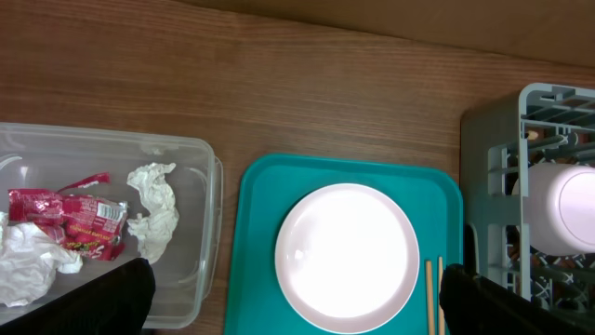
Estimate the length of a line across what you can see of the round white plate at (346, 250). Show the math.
Actual size ≈ 18.5 cm
Edge pixels: (275, 258), (418, 258)
Apparent size = 418 − 275 = 143 px
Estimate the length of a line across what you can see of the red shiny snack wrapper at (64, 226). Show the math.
Actual size ≈ 5.8 cm
Edge pixels: (61, 244), (70, 196)
Apparent size = √((70 − 61)² + (244 − 196)²) = 49 px
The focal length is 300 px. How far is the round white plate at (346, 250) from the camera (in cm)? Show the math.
Distance = focal length × actual size / apparent size = 300 × 18.5 / 143 = 38.8 cm
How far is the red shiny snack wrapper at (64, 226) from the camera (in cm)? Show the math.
Distance = focal length × actual size / apparent size = 300 × 5.8 / 49 = 35.5 cm
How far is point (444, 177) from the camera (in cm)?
41.6
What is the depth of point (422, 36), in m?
0.452
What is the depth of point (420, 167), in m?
0.417
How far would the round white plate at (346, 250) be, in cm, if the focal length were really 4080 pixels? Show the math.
Distance = focal length × actual size / apparent size = 4080 × 18.5 / 143 = 527.8 cm
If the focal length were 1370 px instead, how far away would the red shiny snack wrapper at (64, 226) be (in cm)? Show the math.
Distance = focal length × actual size / apparent size = 1370 × 5.8 / 49 = 162.2 cm
